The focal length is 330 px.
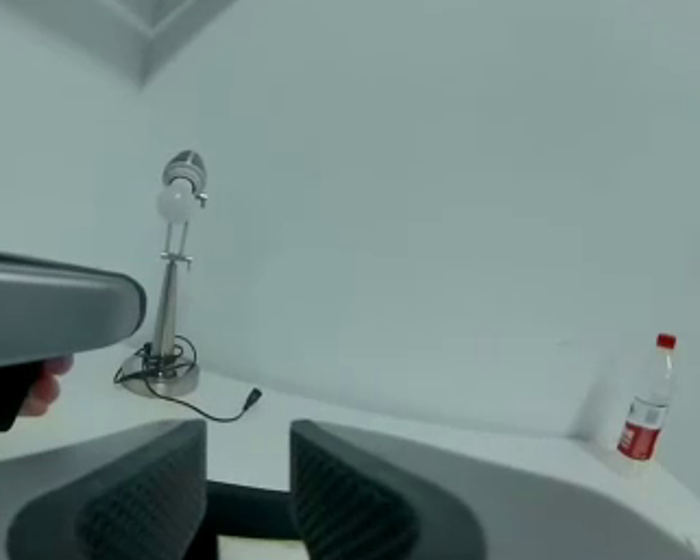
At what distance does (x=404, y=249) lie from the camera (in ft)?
1.998

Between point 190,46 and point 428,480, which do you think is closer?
point 428,480

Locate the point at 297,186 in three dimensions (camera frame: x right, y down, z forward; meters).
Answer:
(-0.097, -0.184, 0.628)

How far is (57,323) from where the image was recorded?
7.5 cm

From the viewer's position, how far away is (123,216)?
2.203 feet

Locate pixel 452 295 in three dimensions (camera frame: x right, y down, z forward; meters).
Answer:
(0.181, 0.027, 0.602)

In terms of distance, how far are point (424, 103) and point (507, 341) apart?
0.446 meters

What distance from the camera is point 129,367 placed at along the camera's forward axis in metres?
0.498

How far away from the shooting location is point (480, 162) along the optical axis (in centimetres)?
58.3

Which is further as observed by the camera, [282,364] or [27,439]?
[282,364]

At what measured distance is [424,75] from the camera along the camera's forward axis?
0.585 metres

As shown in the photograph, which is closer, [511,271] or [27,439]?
[27,439]

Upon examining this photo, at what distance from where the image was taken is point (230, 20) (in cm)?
62.6

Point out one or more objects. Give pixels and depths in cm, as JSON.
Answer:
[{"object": "box", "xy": [249, 510], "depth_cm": 22.1}]

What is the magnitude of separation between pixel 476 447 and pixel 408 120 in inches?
22.68

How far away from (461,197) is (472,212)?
0.106 ft

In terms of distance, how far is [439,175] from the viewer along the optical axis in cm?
59.4

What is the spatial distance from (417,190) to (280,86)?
357 millimetres
